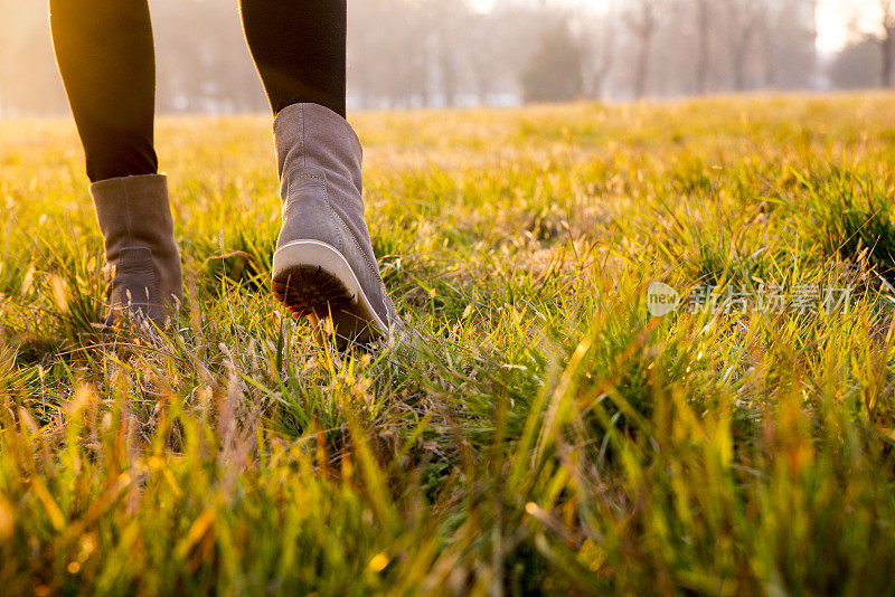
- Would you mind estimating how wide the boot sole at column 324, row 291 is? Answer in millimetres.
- 74 millimetres
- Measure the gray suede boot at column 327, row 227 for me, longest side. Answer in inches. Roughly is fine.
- 11 inches
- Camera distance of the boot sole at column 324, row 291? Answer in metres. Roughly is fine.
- 0.82 metres
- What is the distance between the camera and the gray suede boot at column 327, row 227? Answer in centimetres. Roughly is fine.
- 86 centimetres
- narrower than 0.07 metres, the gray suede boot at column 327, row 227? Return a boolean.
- false
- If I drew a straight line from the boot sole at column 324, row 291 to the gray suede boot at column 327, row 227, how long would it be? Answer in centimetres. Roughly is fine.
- 8 centimetres
